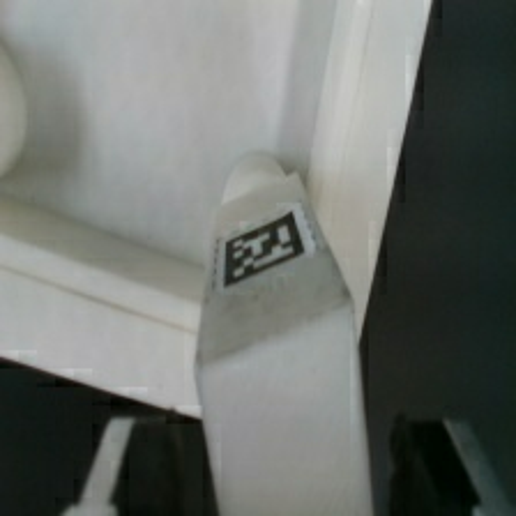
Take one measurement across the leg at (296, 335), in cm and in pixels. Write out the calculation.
Actual span: about 3.1 cm
Endpoints: (197, 345), (355, 330)
Apparent span = sqrt((355 - 197)^2 + (345 - 330)^2) = 159 px
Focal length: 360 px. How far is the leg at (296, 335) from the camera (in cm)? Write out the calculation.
Depth = focal length * actual span / apparent span = 360 * 3.1 / 159 = 7.0 cm
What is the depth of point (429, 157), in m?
0.168
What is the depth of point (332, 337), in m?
0.068
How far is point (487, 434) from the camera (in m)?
0.201
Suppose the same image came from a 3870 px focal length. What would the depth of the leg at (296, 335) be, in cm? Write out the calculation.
Depth = focal length * actual span / apparent span = 3870 * 3.1 / 159 = 75.5 cm
